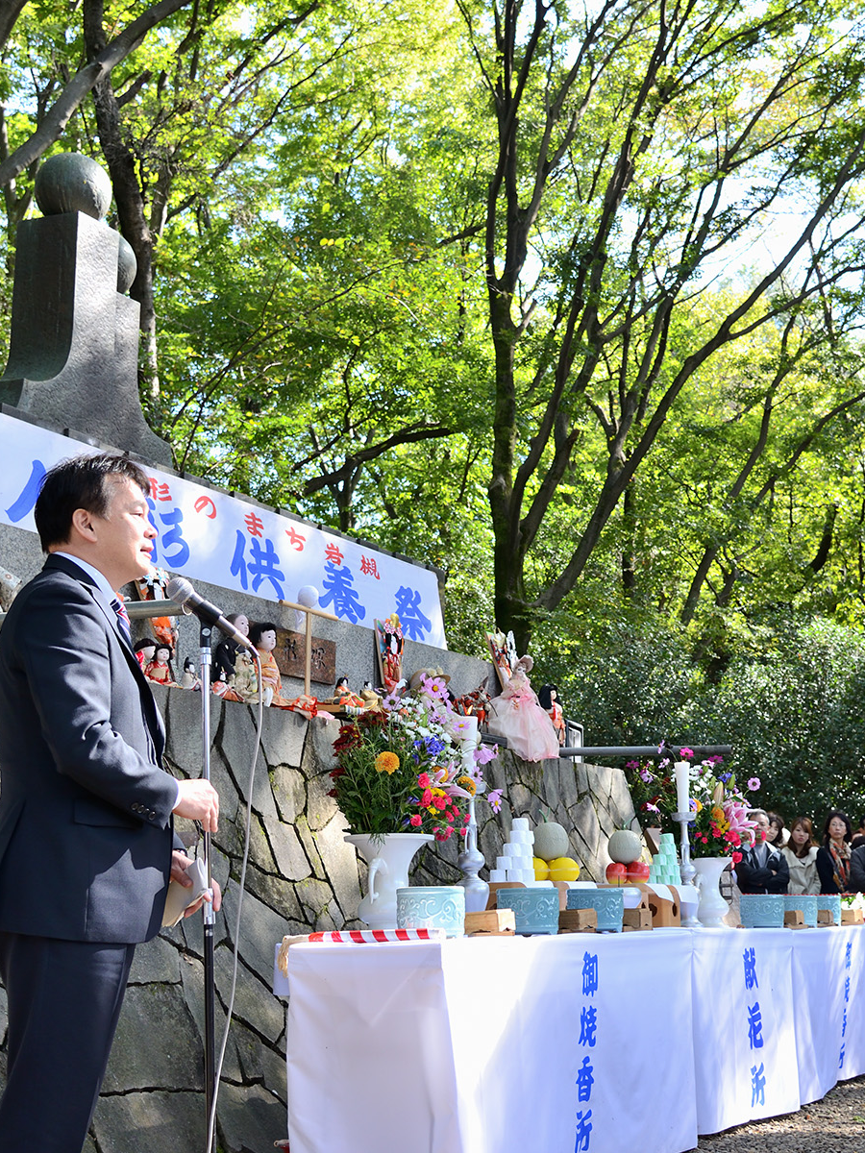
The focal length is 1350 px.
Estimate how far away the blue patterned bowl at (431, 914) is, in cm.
411.7
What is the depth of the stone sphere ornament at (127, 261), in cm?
768.0
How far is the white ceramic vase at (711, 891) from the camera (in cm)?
607.4
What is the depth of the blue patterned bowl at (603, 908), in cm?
487.1
